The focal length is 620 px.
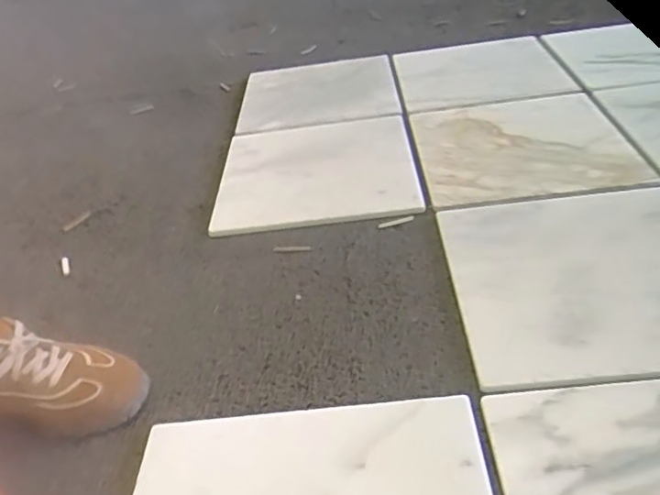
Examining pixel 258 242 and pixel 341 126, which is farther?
pixel 341 126

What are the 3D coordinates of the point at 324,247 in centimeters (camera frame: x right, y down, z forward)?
(-0.8, 0.1, 80.3)

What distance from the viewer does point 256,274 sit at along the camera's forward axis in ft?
2.548

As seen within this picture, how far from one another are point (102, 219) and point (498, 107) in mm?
675

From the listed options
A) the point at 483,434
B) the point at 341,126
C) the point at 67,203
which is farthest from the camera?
the point at 341,126

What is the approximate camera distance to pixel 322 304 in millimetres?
715

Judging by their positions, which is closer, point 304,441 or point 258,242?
point 304,441

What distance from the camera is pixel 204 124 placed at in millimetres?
1120

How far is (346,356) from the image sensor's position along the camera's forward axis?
65.0 centimetres

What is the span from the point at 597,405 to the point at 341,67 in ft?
2.843

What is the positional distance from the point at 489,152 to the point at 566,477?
55.1cm

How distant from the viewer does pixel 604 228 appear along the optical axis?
0.769 m

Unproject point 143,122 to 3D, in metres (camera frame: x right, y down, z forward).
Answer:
(-0.348, -0.233, 1.147)

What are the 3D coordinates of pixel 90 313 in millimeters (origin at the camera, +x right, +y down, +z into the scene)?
(-295, 82, 757)

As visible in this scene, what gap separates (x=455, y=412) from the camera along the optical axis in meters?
0.561

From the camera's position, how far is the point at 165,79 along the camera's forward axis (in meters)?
1.319

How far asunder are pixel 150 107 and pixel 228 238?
464mm

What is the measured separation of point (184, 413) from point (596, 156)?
68.0cm

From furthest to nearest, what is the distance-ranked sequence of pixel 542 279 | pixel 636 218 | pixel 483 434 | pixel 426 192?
1. pixel 426 192
2. pixel 636 218
3. pixel 542 279
4. pixel 483 434

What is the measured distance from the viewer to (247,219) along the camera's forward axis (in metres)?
0.869

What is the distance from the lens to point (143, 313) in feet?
2.428

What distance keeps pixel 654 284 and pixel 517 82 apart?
0.573 m

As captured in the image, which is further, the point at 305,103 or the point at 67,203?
the point at 305,103
